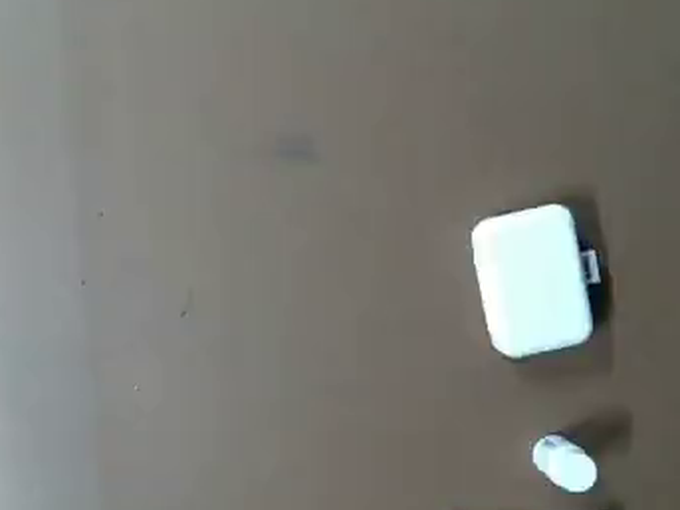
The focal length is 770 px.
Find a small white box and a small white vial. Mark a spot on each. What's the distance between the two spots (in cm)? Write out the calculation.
Small white box: at (528, 264), depth ≈ 57.9 cm
Small white vial: at (560, 459), depth ≈ 58.7 cm
Offset in the image plane ≈ 15.1 cm
Depth offset = 58.7 − 57.9 = 0.8 cm
Total distance = √(offset in the image plane² + depth offset²) = √(15.1² + 0.8²) = 15.1 cm
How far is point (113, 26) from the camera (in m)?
0.60
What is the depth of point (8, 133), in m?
0.61
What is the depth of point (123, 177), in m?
0.61
